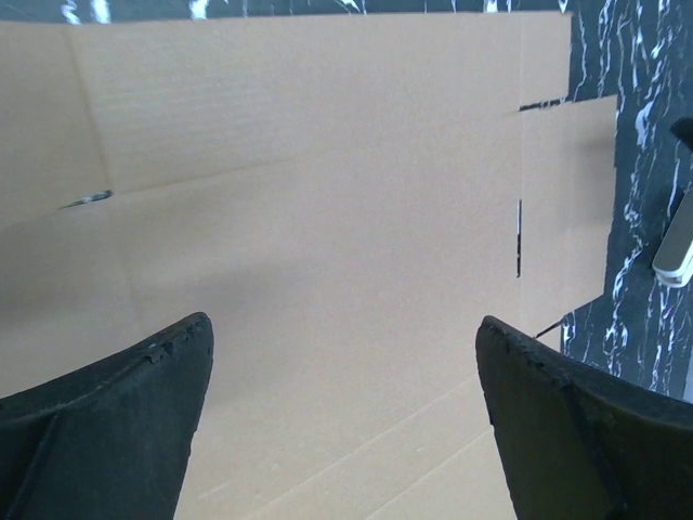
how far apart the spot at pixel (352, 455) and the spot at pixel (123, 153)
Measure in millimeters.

215 millimeters

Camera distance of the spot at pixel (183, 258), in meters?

0.200 meters

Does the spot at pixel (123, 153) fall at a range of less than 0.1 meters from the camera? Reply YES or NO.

NO

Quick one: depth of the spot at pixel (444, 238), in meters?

0.292 meters

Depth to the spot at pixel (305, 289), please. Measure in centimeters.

24.0 centimeters

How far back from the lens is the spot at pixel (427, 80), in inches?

10.1 inches

